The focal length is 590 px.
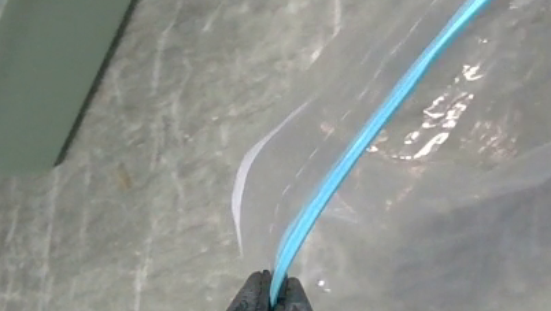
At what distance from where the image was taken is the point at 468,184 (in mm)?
324

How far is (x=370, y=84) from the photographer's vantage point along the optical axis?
1.180 feet

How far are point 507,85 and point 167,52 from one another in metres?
0.237

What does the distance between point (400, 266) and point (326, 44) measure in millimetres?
143

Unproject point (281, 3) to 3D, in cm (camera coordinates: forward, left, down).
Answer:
(39.2, -0.5, -9.7)

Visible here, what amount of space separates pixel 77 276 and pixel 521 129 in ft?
1.146

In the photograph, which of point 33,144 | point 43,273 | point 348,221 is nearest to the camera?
point 348,221

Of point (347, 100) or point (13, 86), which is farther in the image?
point (13, 86)

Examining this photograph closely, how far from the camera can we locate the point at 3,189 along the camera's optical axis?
1.715 ft

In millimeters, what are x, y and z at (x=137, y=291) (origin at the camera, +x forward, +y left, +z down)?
(441, 103, 102)

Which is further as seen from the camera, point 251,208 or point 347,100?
point 251,208

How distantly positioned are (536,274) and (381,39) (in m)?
0.160

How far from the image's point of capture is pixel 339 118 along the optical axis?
37.0 cm

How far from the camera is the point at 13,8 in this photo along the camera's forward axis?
0.365 m

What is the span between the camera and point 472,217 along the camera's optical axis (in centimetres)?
32.2

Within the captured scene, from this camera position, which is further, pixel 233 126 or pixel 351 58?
pixel 233 126

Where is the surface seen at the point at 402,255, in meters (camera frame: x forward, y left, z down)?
(0.340, -0.075, 0.059)

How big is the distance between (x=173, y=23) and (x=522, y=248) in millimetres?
280

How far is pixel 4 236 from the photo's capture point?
1.704ft

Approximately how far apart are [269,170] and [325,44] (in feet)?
0.287

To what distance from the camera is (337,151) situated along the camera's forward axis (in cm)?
37.1

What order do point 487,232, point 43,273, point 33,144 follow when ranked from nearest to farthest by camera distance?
1. point 487,232
2. point 33,144
3. point 43,273

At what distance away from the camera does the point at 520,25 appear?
1.038ft
